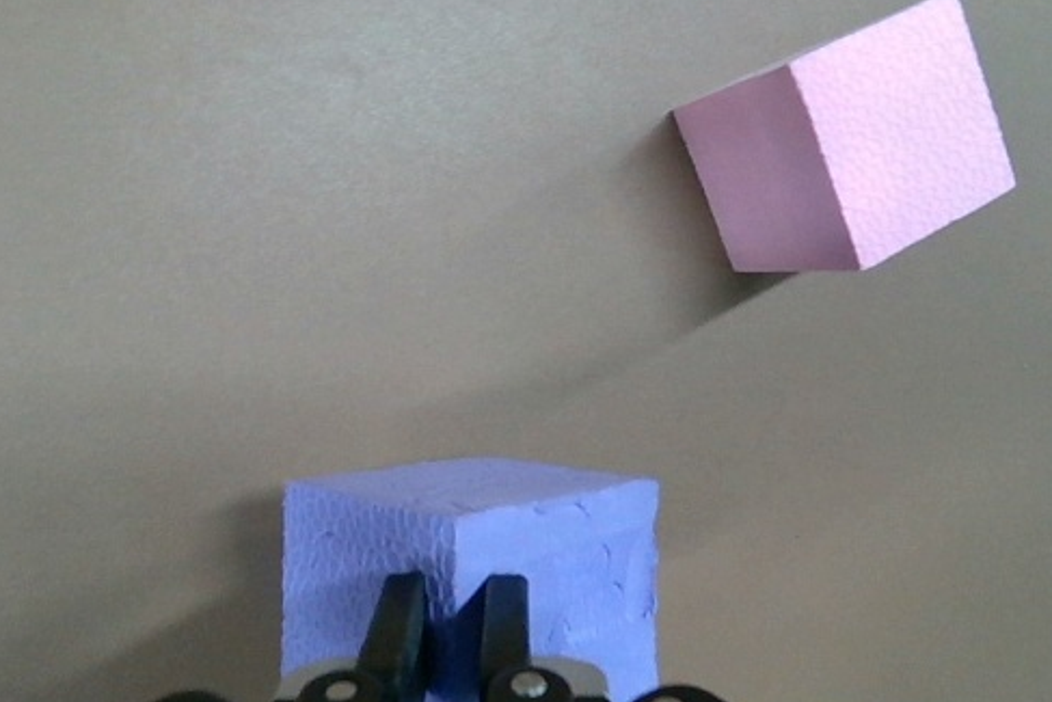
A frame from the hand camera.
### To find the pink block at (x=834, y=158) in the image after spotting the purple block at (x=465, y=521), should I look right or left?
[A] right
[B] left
A

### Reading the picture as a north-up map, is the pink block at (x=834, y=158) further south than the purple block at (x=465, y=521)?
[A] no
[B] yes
A

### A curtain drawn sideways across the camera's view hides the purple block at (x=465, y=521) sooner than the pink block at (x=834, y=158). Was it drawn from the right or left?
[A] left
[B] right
A

